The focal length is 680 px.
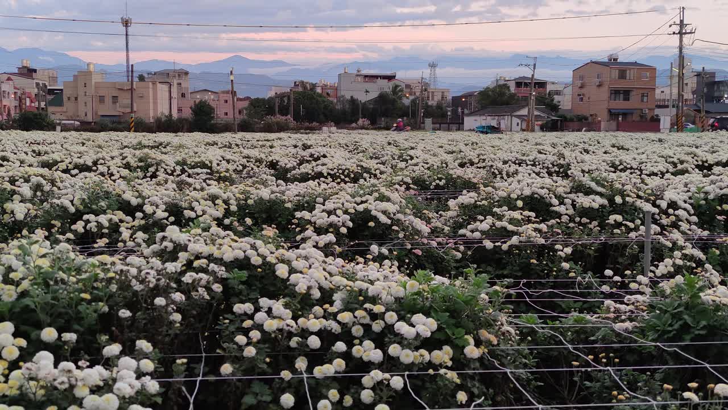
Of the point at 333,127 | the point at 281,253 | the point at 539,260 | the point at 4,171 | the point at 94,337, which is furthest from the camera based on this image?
the point at 333,127

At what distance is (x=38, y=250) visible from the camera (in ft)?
12.8

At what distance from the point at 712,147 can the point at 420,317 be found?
18.7 metres

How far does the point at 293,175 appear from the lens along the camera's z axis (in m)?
14.0

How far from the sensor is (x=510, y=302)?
22.4 feet

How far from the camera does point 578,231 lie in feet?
26.5

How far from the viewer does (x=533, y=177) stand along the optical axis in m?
10.8

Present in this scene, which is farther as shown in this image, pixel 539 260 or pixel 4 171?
pixel 4 171

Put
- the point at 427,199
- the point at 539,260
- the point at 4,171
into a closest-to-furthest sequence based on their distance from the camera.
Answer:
the point at 539,260 < the point at 4,171 < the point at 427,199

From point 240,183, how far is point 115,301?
834cm

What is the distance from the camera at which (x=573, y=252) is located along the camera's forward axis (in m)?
7.77

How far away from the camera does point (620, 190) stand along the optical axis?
933 centimetres

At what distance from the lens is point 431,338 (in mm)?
3885

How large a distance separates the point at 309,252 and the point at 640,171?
11887mm

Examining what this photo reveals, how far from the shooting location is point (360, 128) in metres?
57.7

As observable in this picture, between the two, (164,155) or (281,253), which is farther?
(164,155)

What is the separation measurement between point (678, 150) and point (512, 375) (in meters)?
15.4

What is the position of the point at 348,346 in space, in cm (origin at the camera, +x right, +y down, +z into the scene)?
(-9, 81, 391)

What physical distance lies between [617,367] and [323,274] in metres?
1.92

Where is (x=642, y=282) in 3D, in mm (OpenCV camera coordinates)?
(2286, 633, 5613)

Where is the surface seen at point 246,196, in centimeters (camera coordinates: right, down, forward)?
(-148, -11, 862)

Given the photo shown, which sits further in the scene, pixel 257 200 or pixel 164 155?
pixel 164 155

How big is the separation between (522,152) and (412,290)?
14770mm
